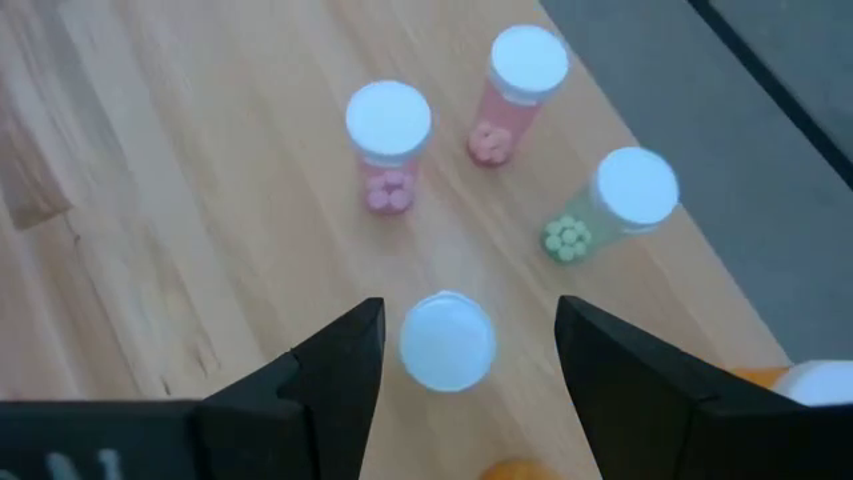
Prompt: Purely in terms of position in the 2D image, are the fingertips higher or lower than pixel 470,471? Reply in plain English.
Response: The fingertips are higher in the 2D image.

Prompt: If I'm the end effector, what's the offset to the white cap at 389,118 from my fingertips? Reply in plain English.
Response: It's 0.9 inches to the left, 1.8 inches up and 1.7 inches forward.

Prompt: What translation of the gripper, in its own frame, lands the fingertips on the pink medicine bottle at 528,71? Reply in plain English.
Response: It's 0.8 inches to the right, 2.3 inches up and 2.3 inches forward.

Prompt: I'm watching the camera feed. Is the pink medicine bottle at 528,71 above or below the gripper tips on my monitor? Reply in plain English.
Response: The pink medicine bottle at 528,71 appears above the gripper tips in the camera image.

